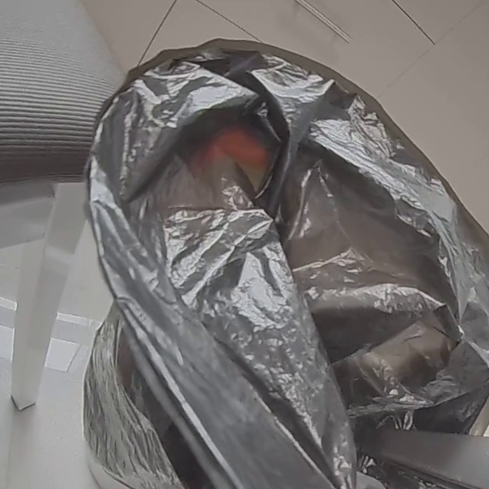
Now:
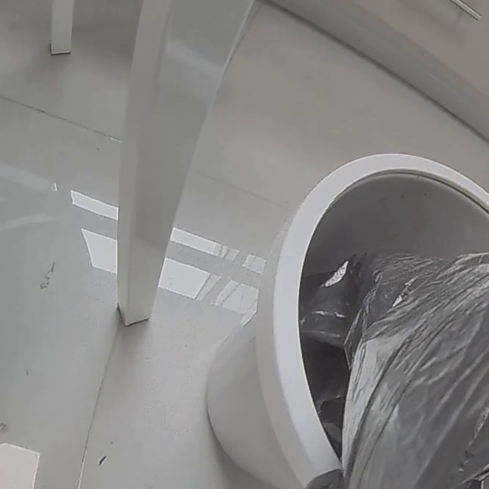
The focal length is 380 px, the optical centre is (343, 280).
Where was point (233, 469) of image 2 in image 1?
out of view
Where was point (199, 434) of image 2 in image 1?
[85, 482]
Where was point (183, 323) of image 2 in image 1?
[61, 400]
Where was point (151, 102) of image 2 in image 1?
[32, 303]
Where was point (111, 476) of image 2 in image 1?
out of view
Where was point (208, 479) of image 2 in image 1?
out of view
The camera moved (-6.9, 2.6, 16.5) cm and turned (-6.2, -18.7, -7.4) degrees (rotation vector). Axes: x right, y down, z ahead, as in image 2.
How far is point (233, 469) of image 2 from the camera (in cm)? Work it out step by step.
In image 1: out of view, so can't triangulate
Estimated depth ≈ 33.1 cm
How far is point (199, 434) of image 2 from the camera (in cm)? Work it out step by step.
In image 1: (85, 482)
Lens distortion: too large to triangulate
Estimated depth ≈ 32.7 cm
